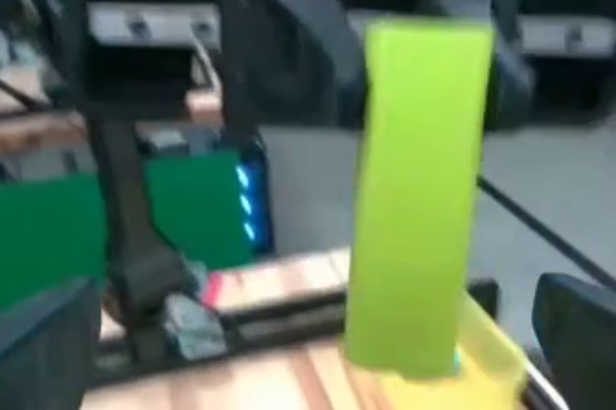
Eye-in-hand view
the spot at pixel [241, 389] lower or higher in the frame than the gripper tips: lower
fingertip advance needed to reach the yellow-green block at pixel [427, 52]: 1 in
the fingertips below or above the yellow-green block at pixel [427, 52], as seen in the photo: below
